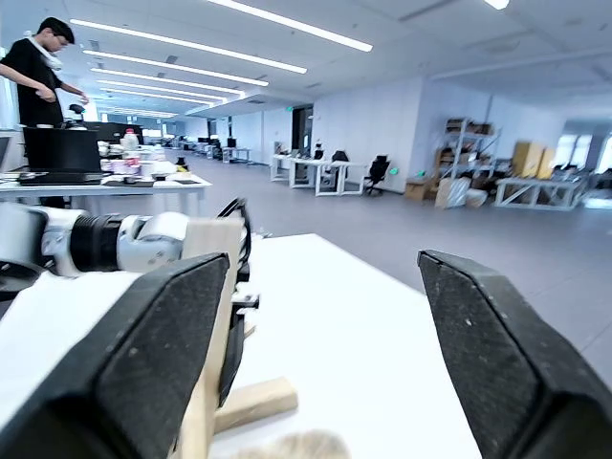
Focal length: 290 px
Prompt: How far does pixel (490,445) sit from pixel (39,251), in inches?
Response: My estimate is 14.7in.

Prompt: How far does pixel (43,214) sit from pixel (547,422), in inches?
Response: My estimate is 15.5in.

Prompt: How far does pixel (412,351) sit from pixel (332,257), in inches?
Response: My estimate is 16.0in.

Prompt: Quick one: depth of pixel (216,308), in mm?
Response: I'd estimate 94mm.

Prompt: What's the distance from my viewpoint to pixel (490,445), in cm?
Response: Estimated at 6.2cm.

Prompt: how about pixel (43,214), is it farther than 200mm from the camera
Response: Yes

